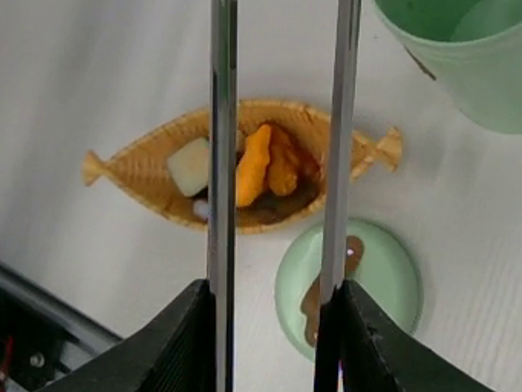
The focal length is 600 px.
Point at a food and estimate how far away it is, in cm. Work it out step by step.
Position in the image: (256, 158)
Opposite edges: (246, 205), (259, 128)
Size in the image = √((259 − 246)² + (205 − 128)²) = 78 px
Physical size ≈ 5.8 cm
Distance from the camera = focal length × physical size / size in the image = 600 × 5.8 / 78 = 44.6 cm
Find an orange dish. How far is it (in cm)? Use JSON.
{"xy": [150, 158], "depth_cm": 51.4}
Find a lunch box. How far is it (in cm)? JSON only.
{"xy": [518, 60], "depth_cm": 27.7}
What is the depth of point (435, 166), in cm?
42.0
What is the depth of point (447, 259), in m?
0.407
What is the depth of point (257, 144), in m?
0.443
